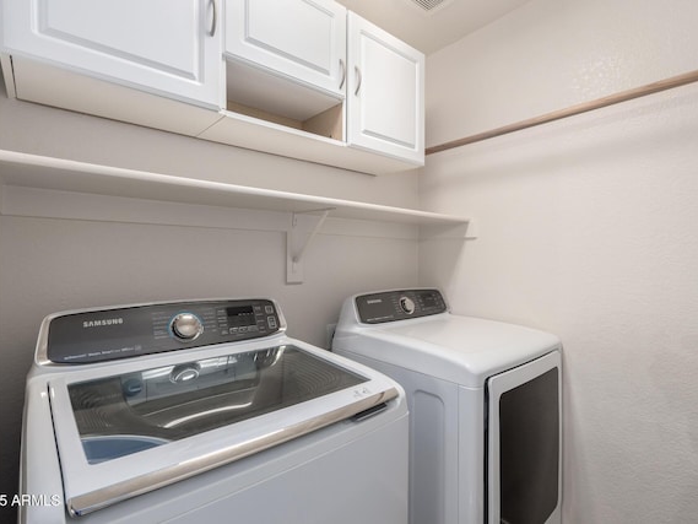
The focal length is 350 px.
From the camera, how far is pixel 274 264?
1621mm

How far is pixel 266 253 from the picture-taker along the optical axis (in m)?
1.60

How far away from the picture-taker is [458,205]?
1.95 meters

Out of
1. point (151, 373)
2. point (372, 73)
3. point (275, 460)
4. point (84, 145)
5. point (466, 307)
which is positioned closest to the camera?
point (275, 460)

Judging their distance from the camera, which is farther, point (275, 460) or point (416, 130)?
point (416, 130)

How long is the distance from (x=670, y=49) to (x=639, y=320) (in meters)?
1.02

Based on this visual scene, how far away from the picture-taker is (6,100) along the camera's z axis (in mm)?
1100

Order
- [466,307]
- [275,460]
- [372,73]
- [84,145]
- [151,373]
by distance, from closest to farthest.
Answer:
[275,460] < [151,373] < [84,145] < [372,73] < [466,307]

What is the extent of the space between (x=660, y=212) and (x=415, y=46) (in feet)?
5.18

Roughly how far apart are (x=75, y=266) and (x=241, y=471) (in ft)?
3.20

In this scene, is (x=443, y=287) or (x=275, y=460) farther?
(x=443, y=287)

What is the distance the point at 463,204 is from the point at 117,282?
1.65 m

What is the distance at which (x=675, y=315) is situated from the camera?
1.21 m

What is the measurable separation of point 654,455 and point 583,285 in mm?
675

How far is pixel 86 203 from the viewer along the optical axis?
3.93ft

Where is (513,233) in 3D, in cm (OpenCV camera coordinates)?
(82, -14, 169)

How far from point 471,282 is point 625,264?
27.5 inches

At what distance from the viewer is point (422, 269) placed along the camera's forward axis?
7.17 ft

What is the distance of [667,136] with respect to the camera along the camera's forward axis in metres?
1.22

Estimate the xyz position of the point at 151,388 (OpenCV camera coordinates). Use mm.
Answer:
(-525, 338, 955)

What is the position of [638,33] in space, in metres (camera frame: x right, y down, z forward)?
(1.13, -0.89, 1.30)

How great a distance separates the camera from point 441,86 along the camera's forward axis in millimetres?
2058

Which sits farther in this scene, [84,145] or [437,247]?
[437,247]
